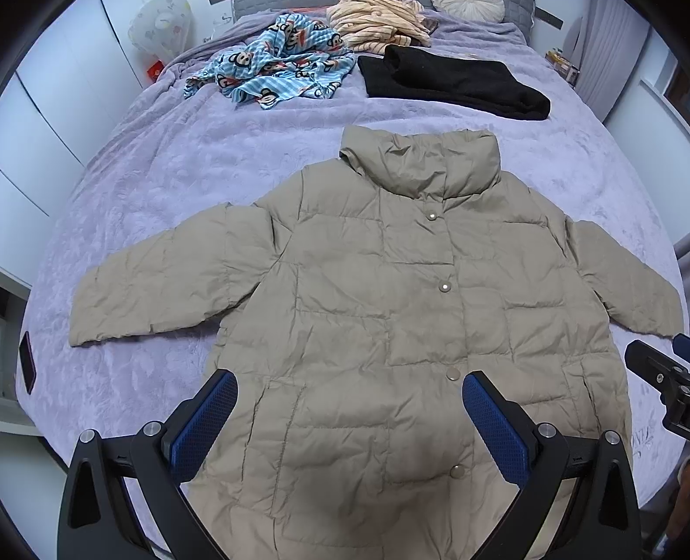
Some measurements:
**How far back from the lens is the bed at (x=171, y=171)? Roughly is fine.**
42 centimeters

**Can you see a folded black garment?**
Yes

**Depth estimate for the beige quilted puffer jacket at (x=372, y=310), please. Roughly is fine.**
28 centimeters

